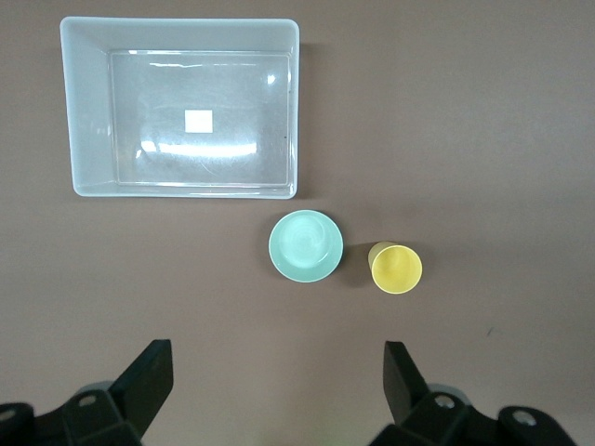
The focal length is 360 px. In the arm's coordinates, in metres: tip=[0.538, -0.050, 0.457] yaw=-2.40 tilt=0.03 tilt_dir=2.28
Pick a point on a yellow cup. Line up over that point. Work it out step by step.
Yellow cup: pixel (395, 265)
Going straight down, the gripper lands at: (295, 232)
Error right in the picture ≈ 0.161 m
Error up in the picture ≈ -0.048 m
Picture right, in the arm's axes = (cos(yaw), sin(yaw)) = (cos(-2.40), sin(-2.40)) = (-0.737, -0.675)
Picture up, in the arm's axes = (-sin(yaw), cos(yaw)) = (0.675, -0.737)
Move = error right × picture right + error up × picture up = 0.161 × (-0.737, -0.675) + (-0.048) × (0.675, -0.737) = (-0.151, -0.073) m
Goal = tip + move = (0.538, -0.050) + (-0.151, -0.073) = (0.387, -0.123) m
Length of the move = √((-0.151)² + (-0.073)²) = 0.168 m
Lined up to begin with (within 0.02 m)? 0.168 ≥ 0.02, so no
